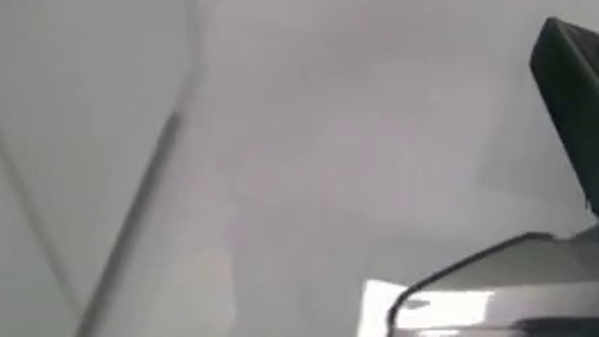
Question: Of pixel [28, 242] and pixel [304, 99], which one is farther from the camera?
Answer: Pixel [304, 99].

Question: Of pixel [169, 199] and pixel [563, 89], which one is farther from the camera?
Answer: Pixel [169, 199].

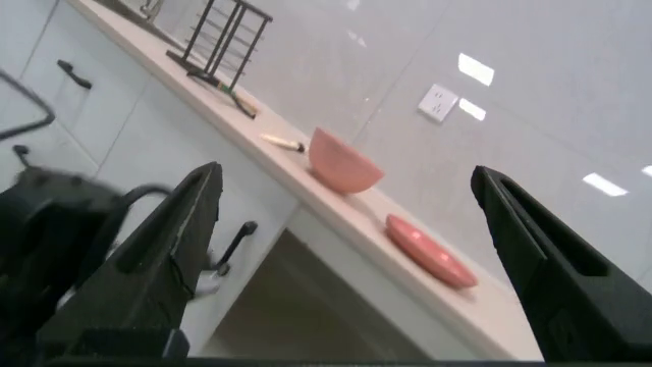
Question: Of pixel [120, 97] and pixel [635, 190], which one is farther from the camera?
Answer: Pixel [635, 190].

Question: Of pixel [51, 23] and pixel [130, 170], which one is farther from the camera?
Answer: Pixel [51, 23].

